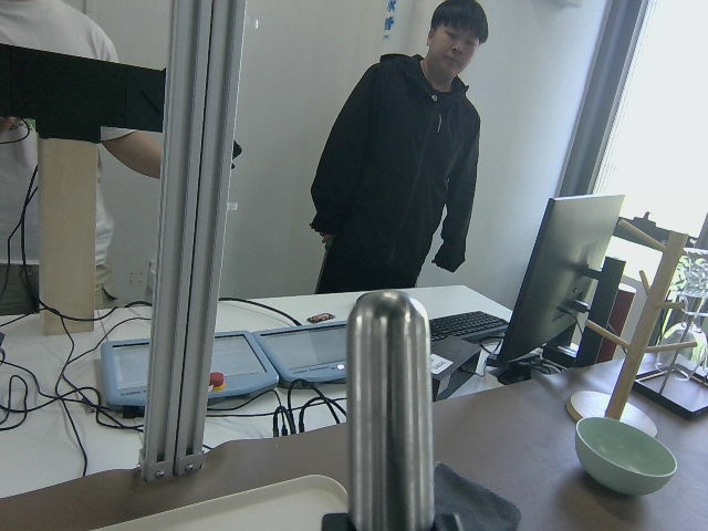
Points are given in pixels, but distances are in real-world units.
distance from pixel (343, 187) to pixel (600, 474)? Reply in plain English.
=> Measured in 3D, the distance from pixel (343, 187) to pixel (600, 474) is 1082mm.
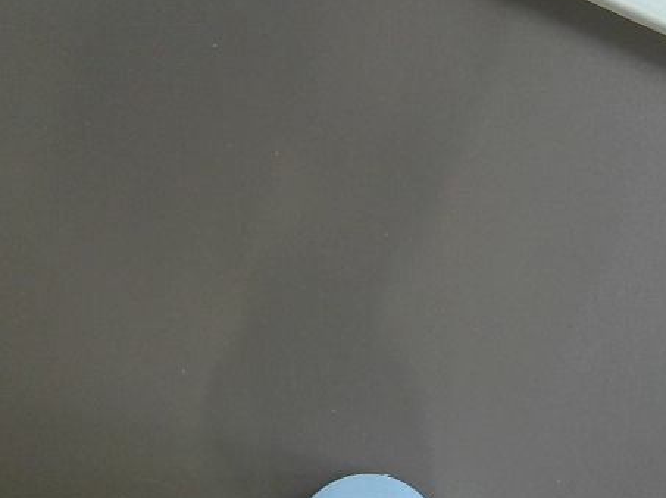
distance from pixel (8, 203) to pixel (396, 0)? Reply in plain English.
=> Measured in 3D, the distance from pixel (8, 203) to pixel (396, 0) is 161mm.
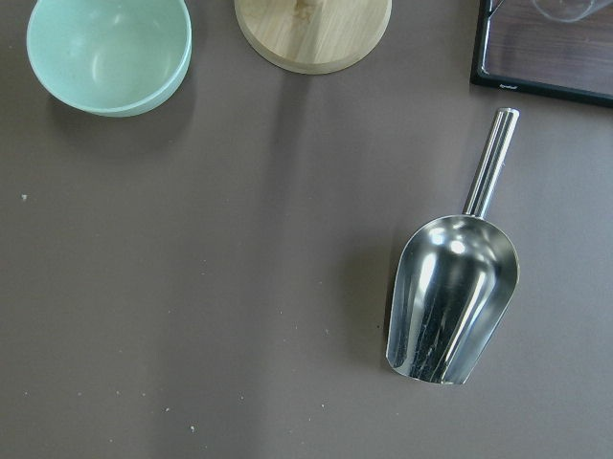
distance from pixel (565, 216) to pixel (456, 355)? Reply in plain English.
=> Measured in 3D, the distance from pixel (565, 216) to pixel (456, 355) is 167mm.
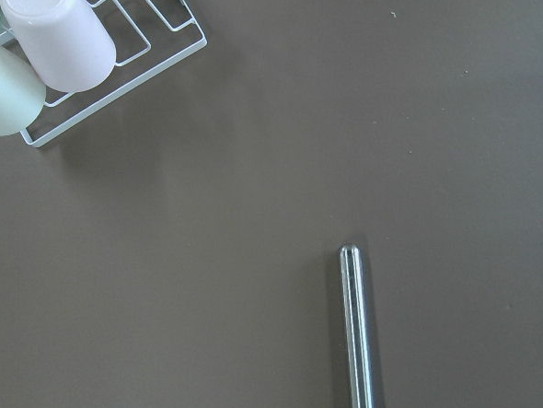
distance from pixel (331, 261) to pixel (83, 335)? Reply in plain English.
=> Measured in 3D, the distance from pixel (331, 261) to pixel (83, 335) is 279mm.
